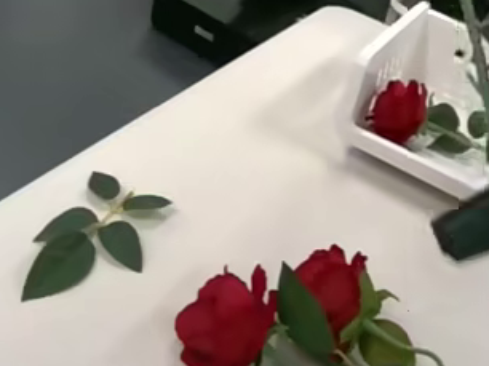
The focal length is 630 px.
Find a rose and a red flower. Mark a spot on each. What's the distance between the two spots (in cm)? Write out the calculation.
Rose: pixel (336, 286), depth ≈ 49.1 cm
Red flower: pixel (227, 325), depth ≈ 44.9 cm
Gap across the image ≈ 8.3 cm
Depth gap = 49.1 - 44.9 = 4.2 cm
Distance = √(gap across the image² + depth gap²) = √(8.3² + 4.2²) = 9.3 cm
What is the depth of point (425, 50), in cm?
92.5
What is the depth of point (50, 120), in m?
1.893
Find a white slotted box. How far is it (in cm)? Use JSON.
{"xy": [438, 51], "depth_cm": 91.8}
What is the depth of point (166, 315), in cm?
51.2
